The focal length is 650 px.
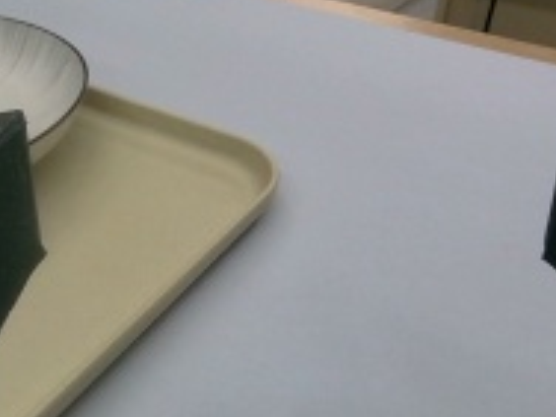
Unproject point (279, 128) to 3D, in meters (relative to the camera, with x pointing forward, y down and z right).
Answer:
(0.329, -0.041, 0.001)

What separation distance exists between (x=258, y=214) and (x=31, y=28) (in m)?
0.17

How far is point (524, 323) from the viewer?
0.22 meters

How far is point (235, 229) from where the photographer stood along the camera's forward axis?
0.24 metres

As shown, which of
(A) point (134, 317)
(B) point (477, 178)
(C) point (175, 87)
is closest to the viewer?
(A) point (134, 317)

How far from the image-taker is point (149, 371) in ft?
0.64

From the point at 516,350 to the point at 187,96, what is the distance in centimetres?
21.5

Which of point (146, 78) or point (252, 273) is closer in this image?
point (252, 273)

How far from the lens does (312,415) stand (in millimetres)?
187

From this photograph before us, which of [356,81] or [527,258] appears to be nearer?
[527,258]

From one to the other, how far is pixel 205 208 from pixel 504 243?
121 mm

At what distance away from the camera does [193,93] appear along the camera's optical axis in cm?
35.5

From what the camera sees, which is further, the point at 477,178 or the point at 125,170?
the point at 477,178

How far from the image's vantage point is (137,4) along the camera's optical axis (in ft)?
1.55

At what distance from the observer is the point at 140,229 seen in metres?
0.25

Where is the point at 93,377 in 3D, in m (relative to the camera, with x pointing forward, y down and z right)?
(0.183, 0.047, -0.052)

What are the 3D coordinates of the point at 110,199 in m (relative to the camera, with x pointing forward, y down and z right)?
(0.260, -0.004, -0.068)

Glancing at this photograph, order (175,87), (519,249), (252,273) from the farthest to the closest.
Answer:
(175,87) → (519,249) → (252,273)

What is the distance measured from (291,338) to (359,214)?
7.8cm

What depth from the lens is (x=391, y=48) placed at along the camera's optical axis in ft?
1.43

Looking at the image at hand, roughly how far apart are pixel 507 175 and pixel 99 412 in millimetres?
213

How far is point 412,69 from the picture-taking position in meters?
0.41

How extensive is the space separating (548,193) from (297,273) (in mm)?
131
